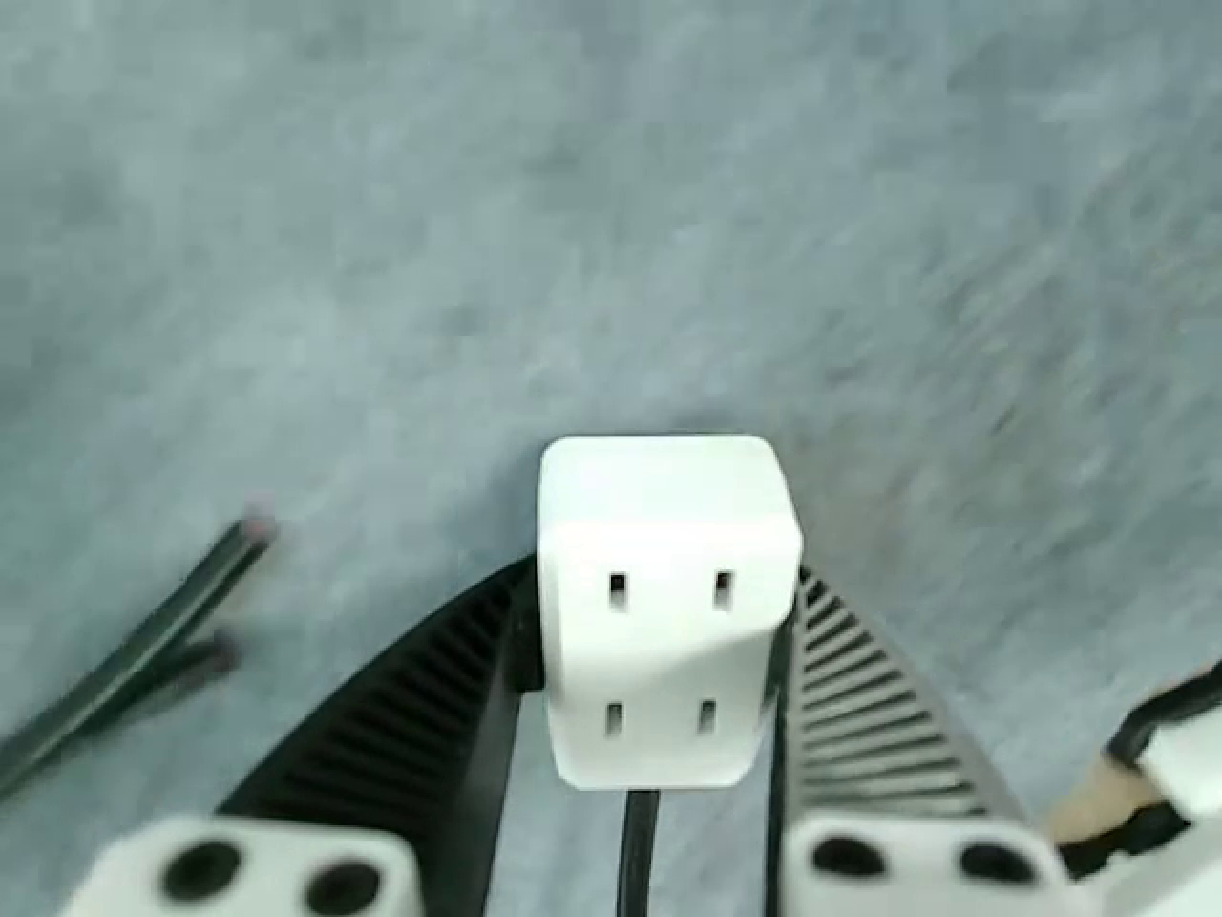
**To grasp the held socket block, what opening width is needed?**
3.1cm

**I want to know how far the held socket block is from the camera.**
10.5cm

